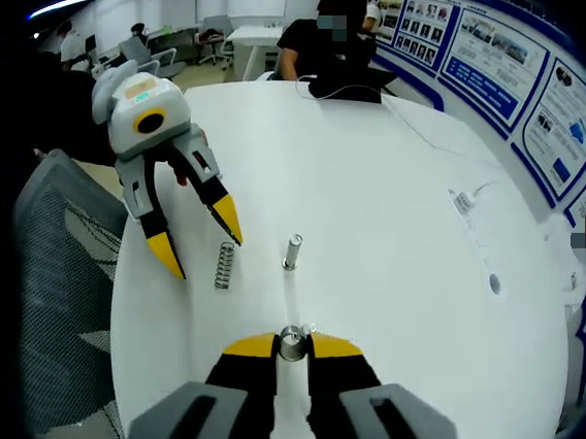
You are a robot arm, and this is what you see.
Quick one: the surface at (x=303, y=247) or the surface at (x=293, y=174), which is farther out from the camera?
The surface at (x=293, y=174).
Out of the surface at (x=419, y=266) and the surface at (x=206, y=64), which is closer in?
The surface at (x=419, y=266).
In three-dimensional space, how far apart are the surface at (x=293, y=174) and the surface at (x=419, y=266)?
Approx. 22.8 centimeters.
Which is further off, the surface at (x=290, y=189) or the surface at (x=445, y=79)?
The surface at (x=445, y=79).
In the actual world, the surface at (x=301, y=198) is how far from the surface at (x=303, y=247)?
Approx. 7.7 centimeters.
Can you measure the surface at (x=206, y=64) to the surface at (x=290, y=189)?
Approx. 399.0 centimeters.
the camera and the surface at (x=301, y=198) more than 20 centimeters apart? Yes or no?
Yes.
